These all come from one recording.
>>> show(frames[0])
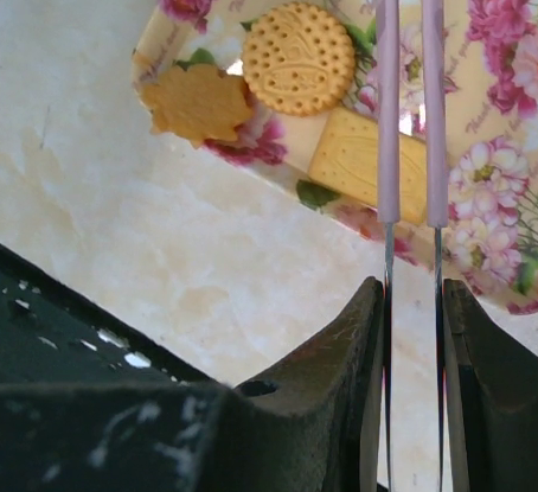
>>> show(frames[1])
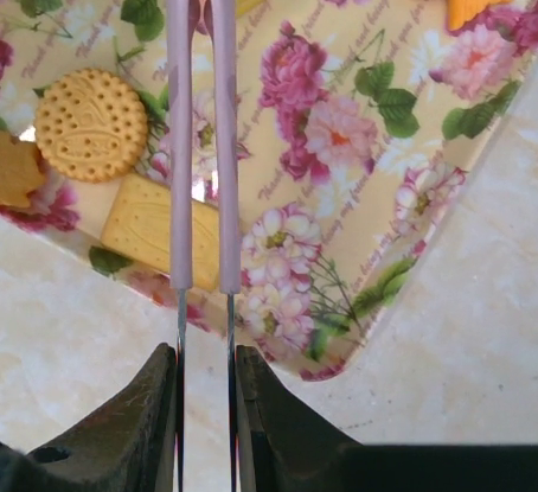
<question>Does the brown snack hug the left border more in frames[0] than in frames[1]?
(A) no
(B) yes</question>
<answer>(A)</answer>
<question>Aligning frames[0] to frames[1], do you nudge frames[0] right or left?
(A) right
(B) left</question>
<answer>(B)</answer>
